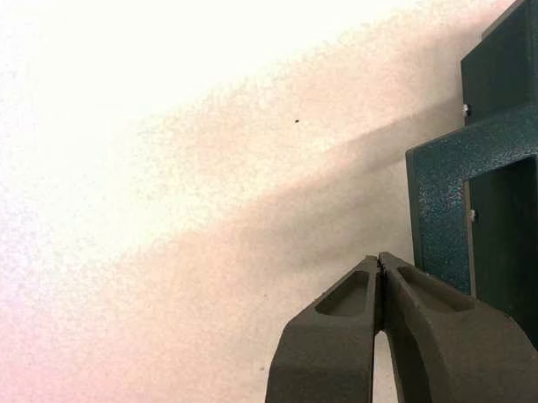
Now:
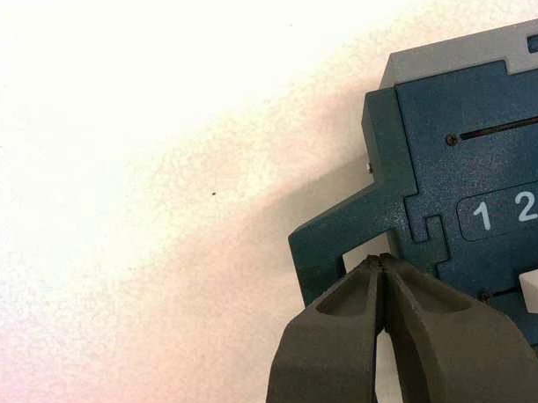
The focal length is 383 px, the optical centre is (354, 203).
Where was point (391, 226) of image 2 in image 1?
[531, 153]
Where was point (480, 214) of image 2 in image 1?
out of view
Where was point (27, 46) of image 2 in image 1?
out of view
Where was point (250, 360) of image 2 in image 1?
hidden
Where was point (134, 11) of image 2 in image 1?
out of view
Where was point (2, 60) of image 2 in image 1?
out of view
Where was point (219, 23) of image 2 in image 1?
out of view
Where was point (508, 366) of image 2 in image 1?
on the gripper
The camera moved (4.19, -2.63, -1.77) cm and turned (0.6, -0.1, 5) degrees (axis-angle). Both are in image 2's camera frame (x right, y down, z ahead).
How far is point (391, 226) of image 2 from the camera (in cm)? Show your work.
In image 1: (531, 153)
Lens distortion: small
With the camera's turn undone = (531, 153) rotated by (-0.6, 0.1, -5) degrees = (527, 142)
Disparity in x = 527 - 391 = 136 px
Pixels from centre = 527 - 354 = 173 px
Depth = (focal length * move right - pixels from centre * move ahead) / disparity = (383 * 4.19 - 173 * (-1.77)) / 136 = (1604.77 - (-306.21)) / 136 = 1910.98 / 136 = 14.1 cm
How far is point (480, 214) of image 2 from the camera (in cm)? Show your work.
In image 1: out of view, so can't triangulate
Depth ~ 13.5 cm
